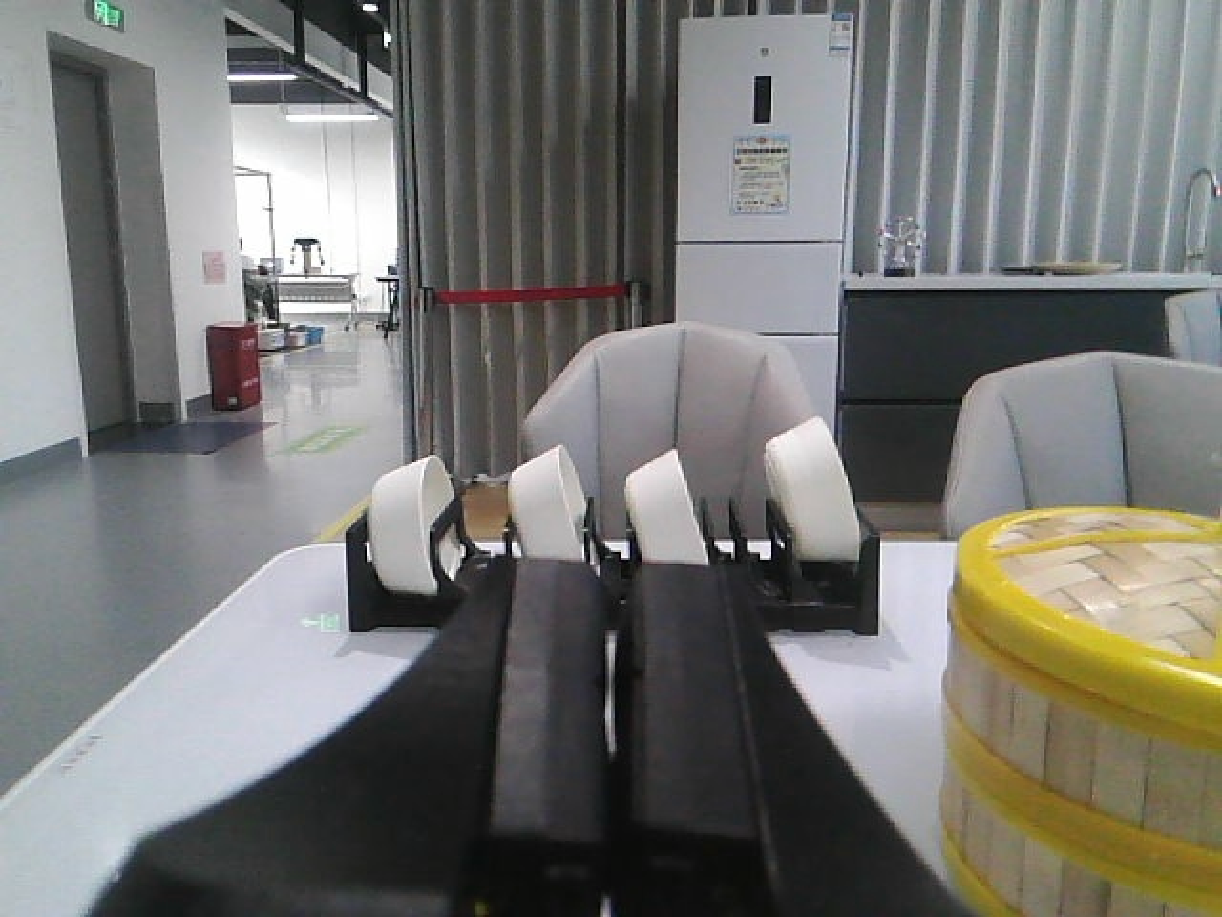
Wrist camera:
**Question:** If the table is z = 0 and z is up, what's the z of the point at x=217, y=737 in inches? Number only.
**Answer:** 0.0

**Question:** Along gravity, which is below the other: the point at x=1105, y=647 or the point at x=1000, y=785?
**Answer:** point at x=1000, y=785

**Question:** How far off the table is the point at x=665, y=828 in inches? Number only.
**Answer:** 9.5

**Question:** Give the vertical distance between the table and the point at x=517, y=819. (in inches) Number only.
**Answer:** 9.5

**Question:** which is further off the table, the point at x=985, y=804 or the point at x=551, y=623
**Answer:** point at x=551, y=623

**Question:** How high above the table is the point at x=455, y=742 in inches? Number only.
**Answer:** 9.7

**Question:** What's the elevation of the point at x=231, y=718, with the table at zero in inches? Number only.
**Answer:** 0.0

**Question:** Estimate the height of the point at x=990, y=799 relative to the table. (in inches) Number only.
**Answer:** 2.4

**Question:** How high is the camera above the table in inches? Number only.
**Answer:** 11.3

